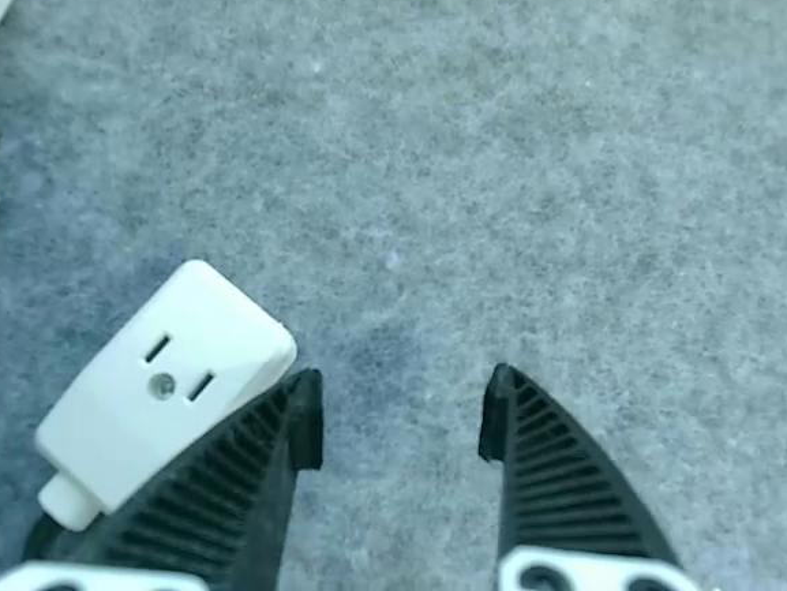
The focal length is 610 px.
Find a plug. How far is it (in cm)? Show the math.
Location: (199, 351)
Endpoints: (47, 513), (250, 301)
Size in the image = sqrt((250 - 47)^2 + (513 - 301)^2) = 294 px
True size ≈ 5.7 cm
Depth = focal length * true size / size in the image = 610 * 5.7 / 294 = 11.8 cm
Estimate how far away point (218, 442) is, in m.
0.10
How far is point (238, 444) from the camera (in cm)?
10.2
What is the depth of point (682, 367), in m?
0.15
